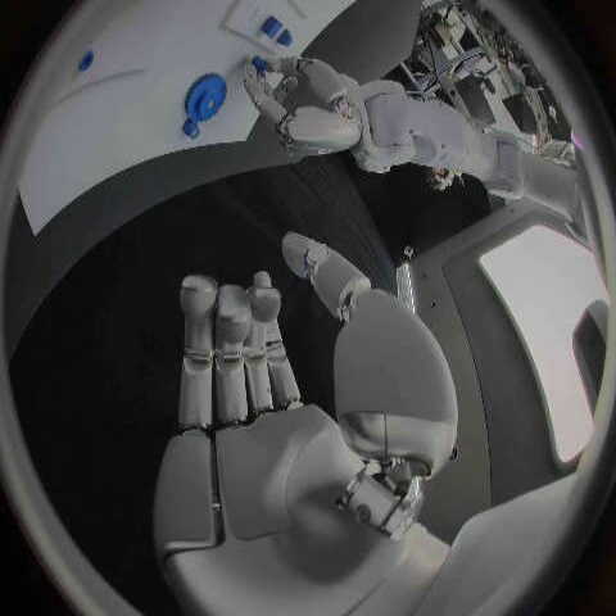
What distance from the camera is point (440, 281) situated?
7.043 feet

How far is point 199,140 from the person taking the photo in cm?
20.5

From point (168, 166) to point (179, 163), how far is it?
22 millimetres

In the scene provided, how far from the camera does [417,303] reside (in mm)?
2349

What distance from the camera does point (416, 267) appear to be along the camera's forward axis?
106.10 inches

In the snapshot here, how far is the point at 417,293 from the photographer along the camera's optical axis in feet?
8.00

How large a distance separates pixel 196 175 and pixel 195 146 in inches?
2.82

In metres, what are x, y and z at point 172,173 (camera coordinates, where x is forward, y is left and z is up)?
(0.215, 0.229, 0.188)

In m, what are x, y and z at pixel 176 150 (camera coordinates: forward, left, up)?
(0.183, 0.199, 0.197)

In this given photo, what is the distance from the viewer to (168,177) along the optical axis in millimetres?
213

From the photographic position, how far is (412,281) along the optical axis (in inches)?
103.16

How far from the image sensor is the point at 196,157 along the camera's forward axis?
9.33 inches

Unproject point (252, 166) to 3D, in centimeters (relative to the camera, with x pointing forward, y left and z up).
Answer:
(44.2, 15.5, 34.2)

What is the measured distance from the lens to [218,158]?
294mm
